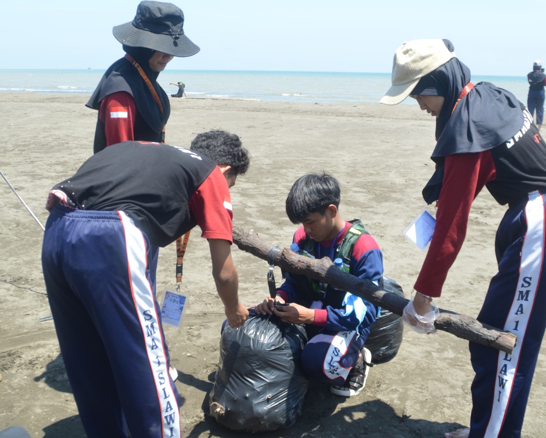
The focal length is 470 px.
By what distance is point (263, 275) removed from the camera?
4535mm

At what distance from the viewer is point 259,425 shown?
2561mm

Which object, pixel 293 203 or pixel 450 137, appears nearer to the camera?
pixel 450 137

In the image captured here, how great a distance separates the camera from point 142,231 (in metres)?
1.83

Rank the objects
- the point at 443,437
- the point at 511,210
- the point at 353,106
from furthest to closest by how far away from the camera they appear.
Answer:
1. the point at 353,106
2. the point at 443,437
3. the point at 511,210

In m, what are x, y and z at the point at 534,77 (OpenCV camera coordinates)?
(7.50, -4.04, 13.52)

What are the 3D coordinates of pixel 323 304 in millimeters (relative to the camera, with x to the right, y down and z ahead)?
(331, 560, 3104)

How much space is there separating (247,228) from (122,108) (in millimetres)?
1133

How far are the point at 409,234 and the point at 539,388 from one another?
4.87 ft

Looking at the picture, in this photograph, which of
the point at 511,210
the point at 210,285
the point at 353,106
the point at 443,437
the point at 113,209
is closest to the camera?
the point at 113,209

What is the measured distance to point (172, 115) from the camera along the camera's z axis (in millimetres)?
15617

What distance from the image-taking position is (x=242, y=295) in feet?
13.6

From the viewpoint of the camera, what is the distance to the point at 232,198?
271 inches

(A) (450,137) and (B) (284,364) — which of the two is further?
(B) (284,364)

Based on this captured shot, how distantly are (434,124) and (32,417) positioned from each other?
1363cm

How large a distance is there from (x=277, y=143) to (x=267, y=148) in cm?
64

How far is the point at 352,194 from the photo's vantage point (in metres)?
6.95

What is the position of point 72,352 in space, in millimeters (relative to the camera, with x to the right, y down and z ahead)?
(-851, 566, 2008)

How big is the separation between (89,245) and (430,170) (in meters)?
7.61

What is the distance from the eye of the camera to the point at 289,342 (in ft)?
9.11

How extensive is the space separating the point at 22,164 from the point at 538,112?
13.9 meters

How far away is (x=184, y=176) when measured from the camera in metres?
1.94

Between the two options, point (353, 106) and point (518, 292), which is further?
point (353, 106)
